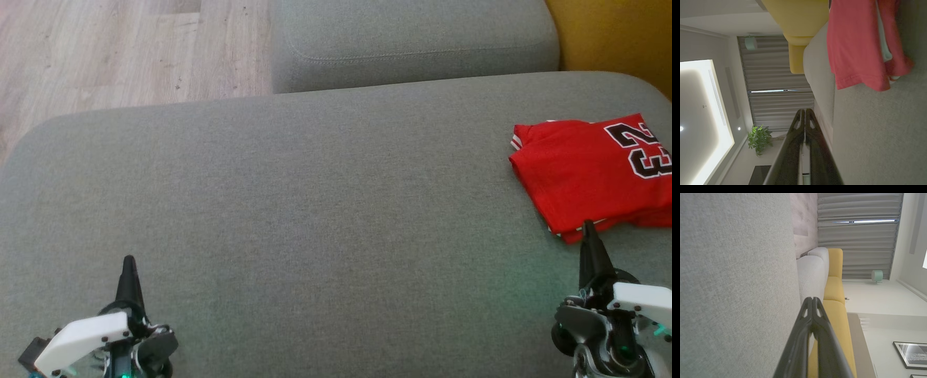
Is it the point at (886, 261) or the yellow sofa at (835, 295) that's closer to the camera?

The yellow sofa at (835, 295).

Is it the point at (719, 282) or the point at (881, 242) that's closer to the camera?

The point at (719, 282).

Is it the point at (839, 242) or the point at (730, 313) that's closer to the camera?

The point at (730, 313).

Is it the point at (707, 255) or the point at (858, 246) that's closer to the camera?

The point at (707, 255).

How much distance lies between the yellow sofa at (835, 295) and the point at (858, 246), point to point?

2.19m.

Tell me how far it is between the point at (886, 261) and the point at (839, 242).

1.40m.

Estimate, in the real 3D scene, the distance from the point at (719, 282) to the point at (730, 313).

0.03m.

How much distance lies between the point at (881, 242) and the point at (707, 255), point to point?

3.91m.

